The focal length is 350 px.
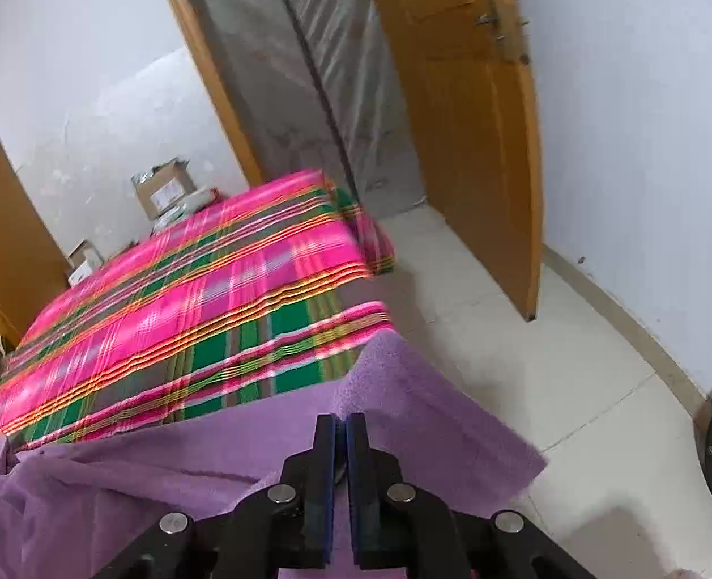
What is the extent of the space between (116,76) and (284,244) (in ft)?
4.234

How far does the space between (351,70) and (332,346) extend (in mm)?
1649

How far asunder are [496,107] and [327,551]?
1.021 m

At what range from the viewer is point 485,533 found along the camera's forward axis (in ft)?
0.194

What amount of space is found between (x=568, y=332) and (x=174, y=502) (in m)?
1.201

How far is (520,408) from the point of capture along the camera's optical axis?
87.7cm

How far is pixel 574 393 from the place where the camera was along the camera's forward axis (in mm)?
851

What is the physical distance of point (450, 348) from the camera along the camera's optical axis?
3.691ft

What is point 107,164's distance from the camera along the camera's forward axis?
1114 mm

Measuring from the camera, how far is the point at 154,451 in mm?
199

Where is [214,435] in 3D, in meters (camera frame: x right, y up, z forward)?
(-0.092, -0.093, 0.199)

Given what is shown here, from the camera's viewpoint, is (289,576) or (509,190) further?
(509,190)

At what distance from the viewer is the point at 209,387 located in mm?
252

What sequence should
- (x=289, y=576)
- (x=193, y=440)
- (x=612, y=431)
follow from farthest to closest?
(x=612, y=431) → (x=193, y=440) → (x=289, y=576)

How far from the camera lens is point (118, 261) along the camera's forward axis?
617 mm

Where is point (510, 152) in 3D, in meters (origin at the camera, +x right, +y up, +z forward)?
(0.429, 0.392, 0.850)

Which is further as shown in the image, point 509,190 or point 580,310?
point 580,310

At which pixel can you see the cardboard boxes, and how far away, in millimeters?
(162,189), 1150 millimeters
